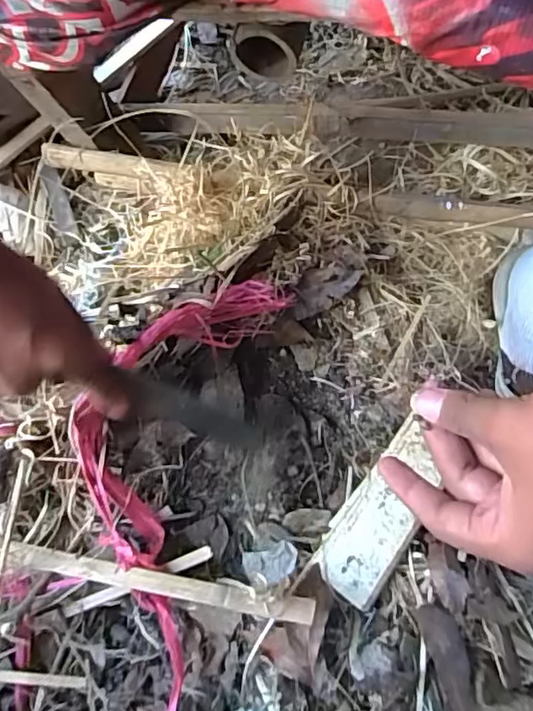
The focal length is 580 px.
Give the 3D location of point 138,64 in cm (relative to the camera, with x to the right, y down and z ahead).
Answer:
(-13.0, -29.7, 56.2)

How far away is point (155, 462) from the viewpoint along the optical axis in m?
0.451

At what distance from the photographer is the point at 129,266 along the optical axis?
50.6cm

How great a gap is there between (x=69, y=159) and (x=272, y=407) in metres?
0.278

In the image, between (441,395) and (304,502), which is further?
(304,502)

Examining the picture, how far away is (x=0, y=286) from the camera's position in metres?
0.305

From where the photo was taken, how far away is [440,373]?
1.424 feet

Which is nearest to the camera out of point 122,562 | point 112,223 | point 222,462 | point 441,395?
point 441,395

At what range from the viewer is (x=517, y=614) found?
39.7cm

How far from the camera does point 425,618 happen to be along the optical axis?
0.385 m

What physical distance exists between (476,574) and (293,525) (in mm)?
131

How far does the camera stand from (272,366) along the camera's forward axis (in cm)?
48.8

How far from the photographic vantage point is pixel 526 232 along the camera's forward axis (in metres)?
0.467

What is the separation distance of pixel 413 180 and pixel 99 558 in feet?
1.307

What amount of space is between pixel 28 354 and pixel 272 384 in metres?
0.214

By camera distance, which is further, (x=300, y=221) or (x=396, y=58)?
(x=396, y=58)

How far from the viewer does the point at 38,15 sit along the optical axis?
35.0 centimetres

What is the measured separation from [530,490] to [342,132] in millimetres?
347

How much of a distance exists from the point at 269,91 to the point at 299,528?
0.447 m

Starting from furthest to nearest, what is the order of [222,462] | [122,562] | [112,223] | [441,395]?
[112,223]
[222,462]
[122,562]
[441,395]

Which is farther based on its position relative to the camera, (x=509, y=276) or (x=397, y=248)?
(x=397, y=248)

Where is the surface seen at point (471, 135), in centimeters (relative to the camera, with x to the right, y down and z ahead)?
(17.4, -18.7, 46.0)

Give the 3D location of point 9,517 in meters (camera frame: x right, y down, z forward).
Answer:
(-0.172, 0.106, 0.418)
